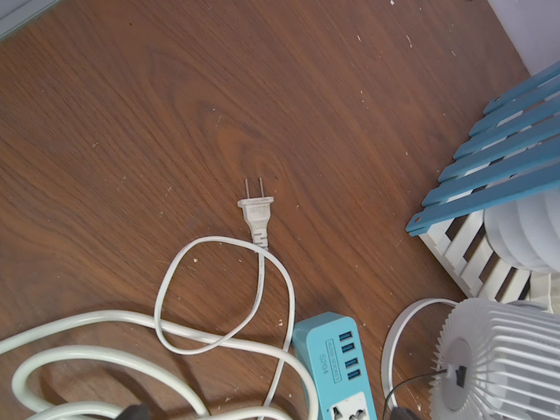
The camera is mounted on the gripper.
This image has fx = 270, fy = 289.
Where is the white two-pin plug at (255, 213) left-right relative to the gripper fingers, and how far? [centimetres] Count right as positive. -0.8
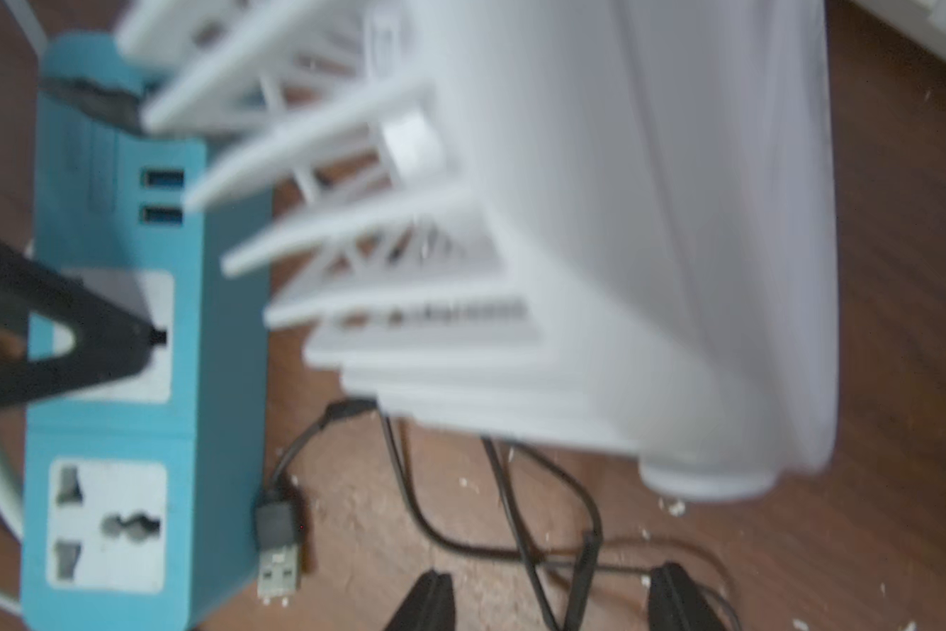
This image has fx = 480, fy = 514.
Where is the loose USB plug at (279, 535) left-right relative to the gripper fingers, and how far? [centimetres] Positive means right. -8.7
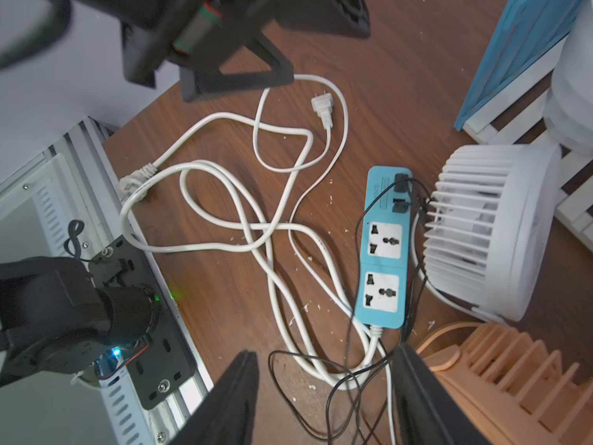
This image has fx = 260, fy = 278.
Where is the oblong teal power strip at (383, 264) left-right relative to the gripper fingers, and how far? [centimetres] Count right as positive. 6.8
